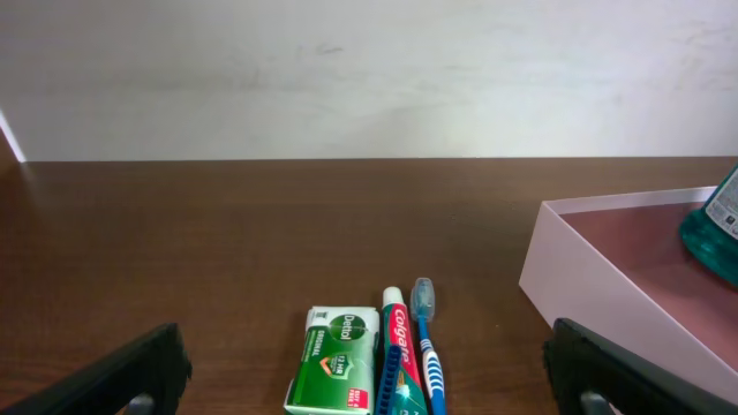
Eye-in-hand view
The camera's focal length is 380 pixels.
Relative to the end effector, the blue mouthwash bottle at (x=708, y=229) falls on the right.
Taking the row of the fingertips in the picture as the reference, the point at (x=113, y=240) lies above it.
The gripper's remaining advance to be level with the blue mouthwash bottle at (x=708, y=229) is 20.6 cm.
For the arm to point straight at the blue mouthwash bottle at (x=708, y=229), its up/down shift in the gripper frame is 8.3 cm down.
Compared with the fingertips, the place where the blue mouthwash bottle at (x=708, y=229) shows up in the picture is higher.
